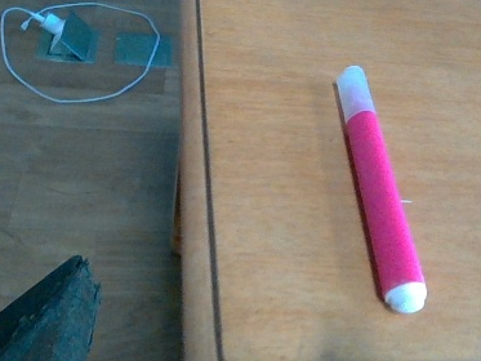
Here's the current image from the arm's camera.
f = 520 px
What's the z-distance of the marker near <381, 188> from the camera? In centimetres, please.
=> It's about 20.9 cm away.
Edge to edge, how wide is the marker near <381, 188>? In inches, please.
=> That'd be about 0.6 in.
